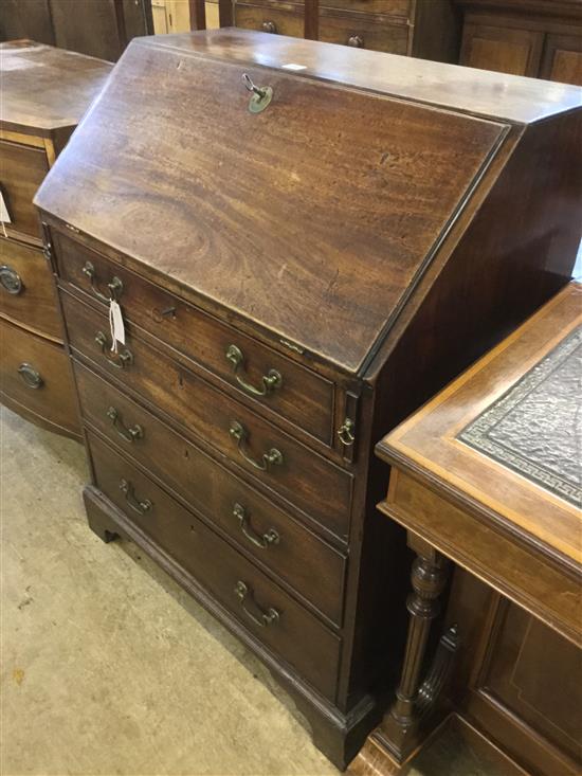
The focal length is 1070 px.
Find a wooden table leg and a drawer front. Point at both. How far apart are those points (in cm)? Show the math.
Wooden table leg: at (411, 684), depth ≈ 205.4 cm
Drawer front: at (216, 419), depth ≈ 206.5 cm
Difference across the image ≈ 63.2 cm
Depth difference = 206.5 - 205.4 = 1.1 cm
Total distance = √(difference across the image² + depth difference²) = √(63.2² + 1.1²) = 63.2 cm
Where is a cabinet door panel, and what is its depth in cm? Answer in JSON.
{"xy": [502, 50], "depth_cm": 352.9}
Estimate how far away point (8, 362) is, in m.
2.978
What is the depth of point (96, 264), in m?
2.162
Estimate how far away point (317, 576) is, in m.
2.024
